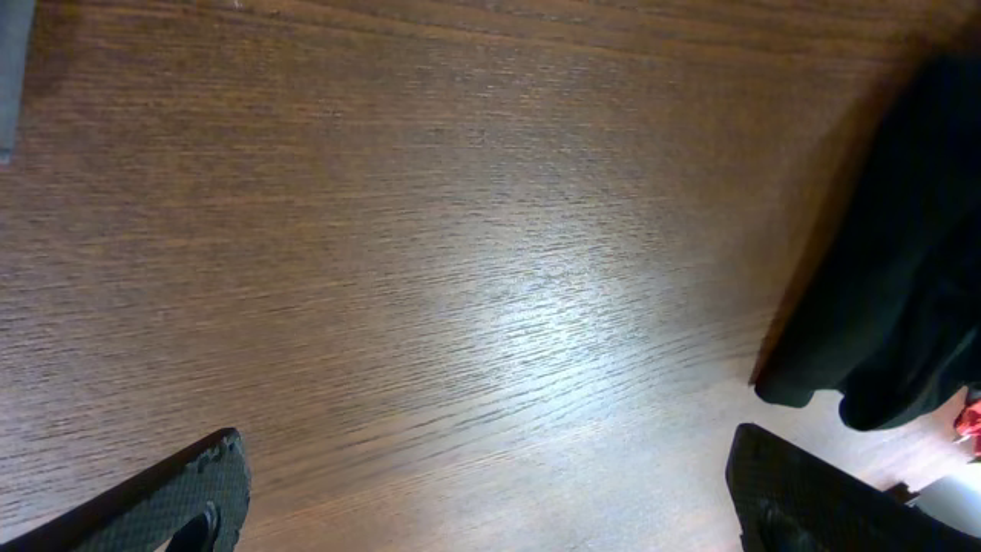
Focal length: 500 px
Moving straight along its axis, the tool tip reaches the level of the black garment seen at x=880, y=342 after 17.1 cm.
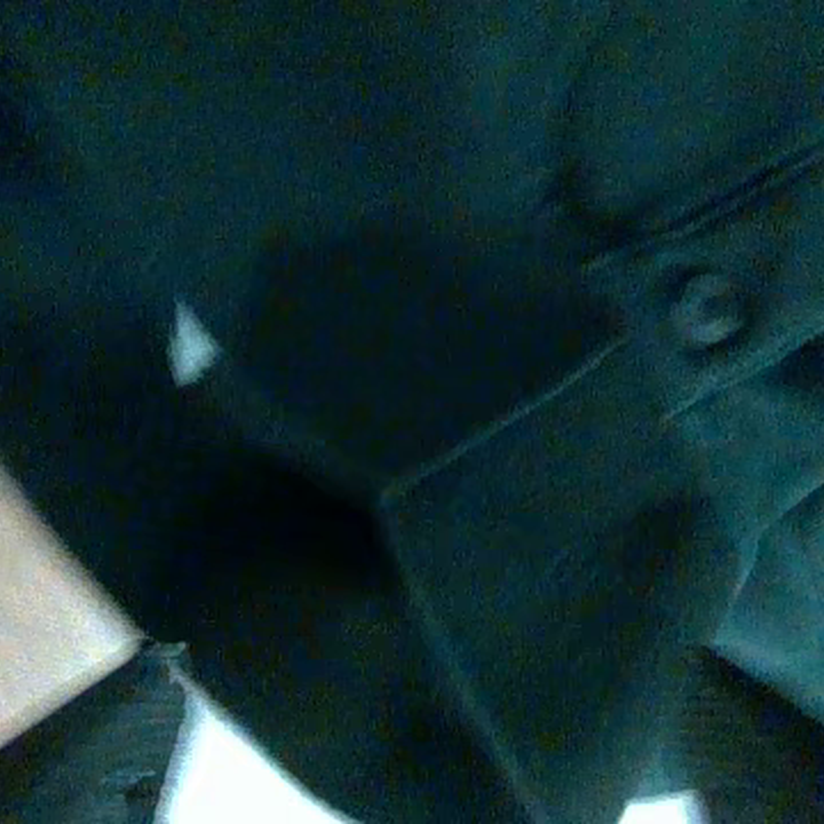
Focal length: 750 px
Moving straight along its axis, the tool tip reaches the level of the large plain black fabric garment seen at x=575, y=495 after 3.3 cm.
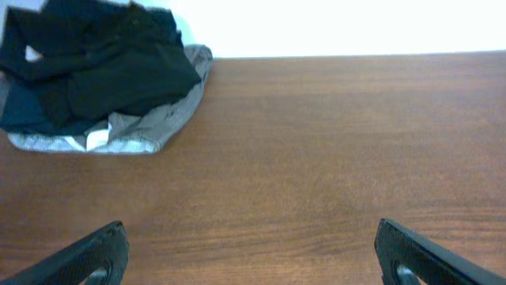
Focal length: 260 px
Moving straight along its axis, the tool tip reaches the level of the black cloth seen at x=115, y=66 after 29.9 cm.
